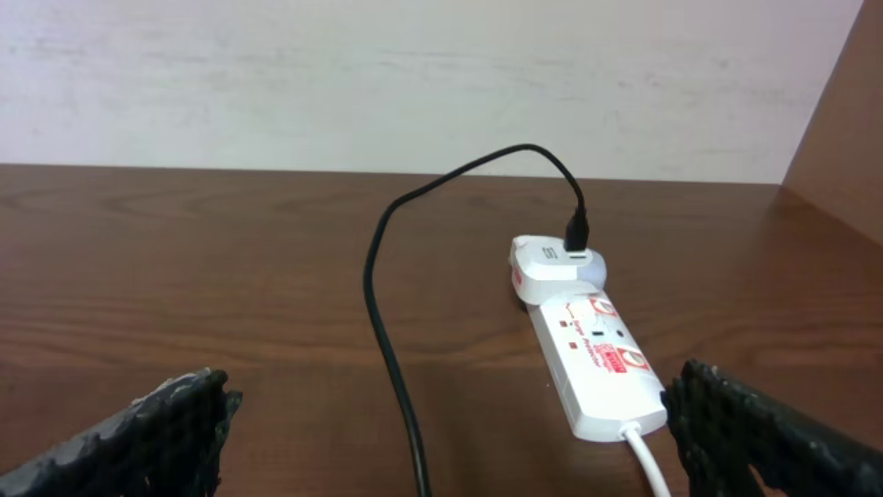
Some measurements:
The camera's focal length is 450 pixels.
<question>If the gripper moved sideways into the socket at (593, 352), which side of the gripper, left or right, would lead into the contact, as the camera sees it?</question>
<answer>right</answer>
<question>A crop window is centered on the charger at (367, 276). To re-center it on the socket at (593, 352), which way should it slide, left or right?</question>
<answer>right</answer>
